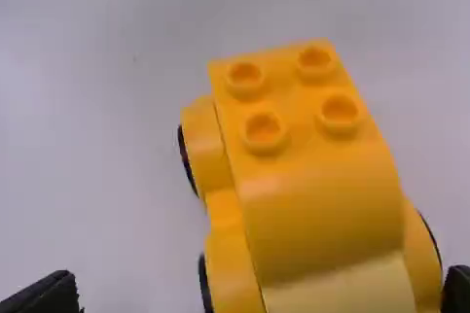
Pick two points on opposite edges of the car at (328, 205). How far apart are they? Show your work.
Real size ≈ 4.6 cm
Edges: (210, 231), (401, 190)
Size in pixels = √((401 − 210)² + (231 − 190)²) = 195 px
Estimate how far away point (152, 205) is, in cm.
14.2
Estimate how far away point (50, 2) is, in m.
0.226
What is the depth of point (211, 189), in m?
0.105
